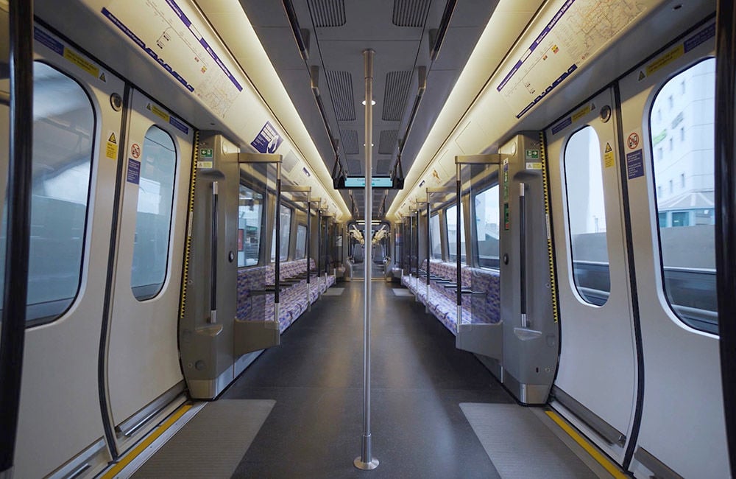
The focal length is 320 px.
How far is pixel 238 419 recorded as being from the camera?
2.69m

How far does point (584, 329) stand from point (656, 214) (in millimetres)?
1120

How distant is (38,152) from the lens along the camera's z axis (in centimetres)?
181

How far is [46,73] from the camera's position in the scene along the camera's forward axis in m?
1.82

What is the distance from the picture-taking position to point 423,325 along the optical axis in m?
6.08

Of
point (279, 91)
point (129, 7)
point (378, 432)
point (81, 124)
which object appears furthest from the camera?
point (279, 91)

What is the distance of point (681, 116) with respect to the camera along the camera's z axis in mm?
1927

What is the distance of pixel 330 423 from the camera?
262 centimetres

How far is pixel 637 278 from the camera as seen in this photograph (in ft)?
7.02

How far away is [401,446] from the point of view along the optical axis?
231cm

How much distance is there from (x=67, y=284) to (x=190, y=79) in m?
1.63

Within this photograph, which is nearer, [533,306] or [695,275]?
[695,275]

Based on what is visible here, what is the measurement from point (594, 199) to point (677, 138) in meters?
0.76

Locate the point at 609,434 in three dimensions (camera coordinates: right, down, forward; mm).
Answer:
(1719, 1389, 2285)

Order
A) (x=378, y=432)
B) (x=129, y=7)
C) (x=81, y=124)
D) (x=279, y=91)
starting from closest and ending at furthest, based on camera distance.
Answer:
(x=129, y=7) < (x=81, y=124) < (x=378, y=432) < (x=279, y=91)

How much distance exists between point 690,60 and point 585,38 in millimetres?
539

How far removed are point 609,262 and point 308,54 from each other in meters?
2.86

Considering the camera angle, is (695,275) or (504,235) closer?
(695,275)

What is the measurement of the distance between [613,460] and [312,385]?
2552 mm

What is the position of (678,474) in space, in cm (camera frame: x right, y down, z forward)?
(174, 131, 179)

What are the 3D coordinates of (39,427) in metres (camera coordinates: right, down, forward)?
(-1.78, 1.01, 1.73)

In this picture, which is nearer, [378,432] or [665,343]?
[665,343]

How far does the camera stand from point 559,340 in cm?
300
